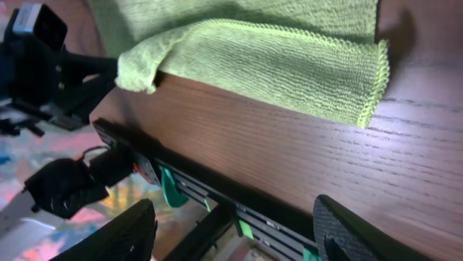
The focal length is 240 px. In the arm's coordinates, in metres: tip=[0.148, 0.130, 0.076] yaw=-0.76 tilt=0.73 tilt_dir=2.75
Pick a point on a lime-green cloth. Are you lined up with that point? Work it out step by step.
Lime-green cloth: pixel (286, 51)
Spot straight below the gripper: (323, 115)
Gap right in the image ≈ -0.029 m
Gap up in the image ≈ 0.036 m
Image right, in the arm's axes = (cos(yaw), sin(yaw)) = (cos(-0.76), sin(-0.76)) = (0.725, -0.689)
Image up, in the arm's axes = (-sin(yaw), cos(yaw)) = (0.689, 0.725)
Move = gap right × image right + gap up × image up = -0.029 × (0.725, -0.689) + 0.036 × (0.689, 0.725) = (0.004, 0.046) m
New position = tip + move = (0.148, 0.130) + (0.004, 0.046) = (0.152, 0.176) m
Length of the move = √(0.004² + 0.046²) = 0.046 m
Lined up (within 0.02 m)? 0.046 ≥ 0.02, so no
